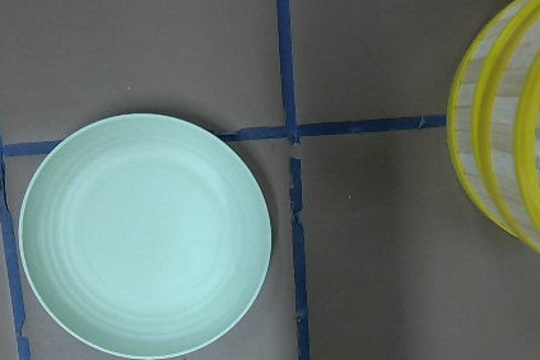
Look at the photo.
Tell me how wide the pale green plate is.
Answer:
20.0 cm.
